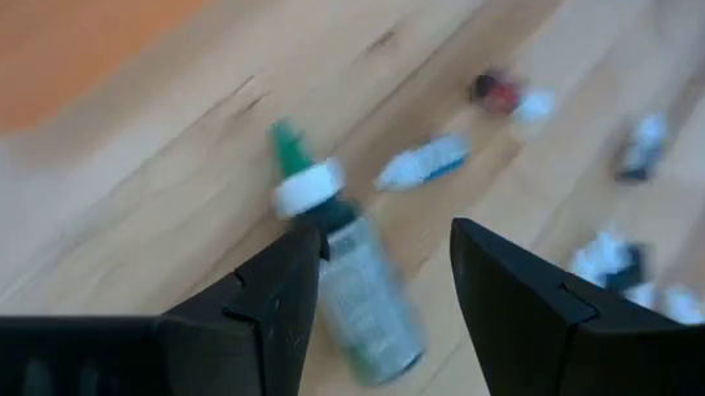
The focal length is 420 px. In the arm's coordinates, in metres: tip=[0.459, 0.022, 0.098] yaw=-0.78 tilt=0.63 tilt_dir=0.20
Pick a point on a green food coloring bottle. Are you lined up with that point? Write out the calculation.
Green food coloring bottle: at (360, 293)
Going straight down, the gripper lands at: (295, 238)
Offset right in the image ≈ 0.020 m
Offset up in the image ≈ -0.023 m
Image right, in the arm's axes = (cos(yaw), sin(yaw)) = (cos(-0.78), sin(-0.78)) = (0.711, -0.703)
Image up, in the arm's axes = (-sin(yaw), cos(yaw)) = (0.703, 0.711)
Move = offset right · image right + offset up · image up = 0.020 · (0.711, -0.703) + (-0.023) · (0.703, 0.711) = (-0.002, -0.030) m
Goal = tip + move = (0.459, 0.022) + (-0.002, -0.030) = (0.457, -0.008) m
Length of the move = √((-0.002)² + (-0.030)²) = 0.030 m
Lined up (within 0.02 m)? 0.030 ≥ 0.02, so no
